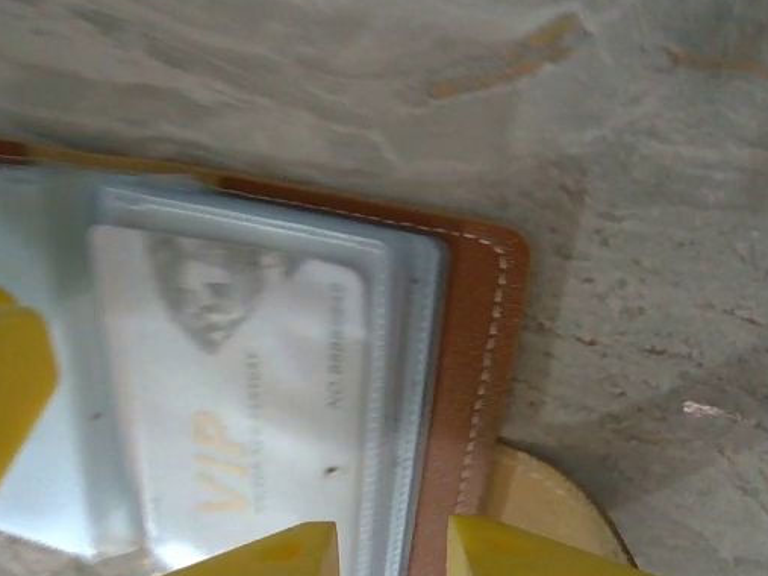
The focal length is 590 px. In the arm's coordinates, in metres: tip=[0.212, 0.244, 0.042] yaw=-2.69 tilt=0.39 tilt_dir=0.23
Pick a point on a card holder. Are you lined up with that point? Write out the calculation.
Card holder: pixel (488, 337)
Going straight down, the gripper lands at: (437, 466)
Error right in the picture ≈ 0.009 m
Error up in the picture ≈ 0.027 m
Picture right, in the arm's axes = (cos(yaw), sin(yaw)) = (cos(-2.69), sin(-2.69)) = (-0.900, -0.436)
Picture up, in the arm's axes = (-sin(yaw), cos(yaw)) = (0.436, -0.900)
Move = error right · picture right + error up · picture up = 0.009 · (-0.900, -0.436) + 0.027 · (0.436, -0.900) = (0.004, -0.028) m
New position = tip + move = (0.212, 0.244) + (0.004, -0.028) = (0.216, 0.216) m
Length of the move = √(0.004² + (-0.028)²) = 0.028 m
Lined up (within 0.02 m)? 0.028 ≥ 0.02, so no
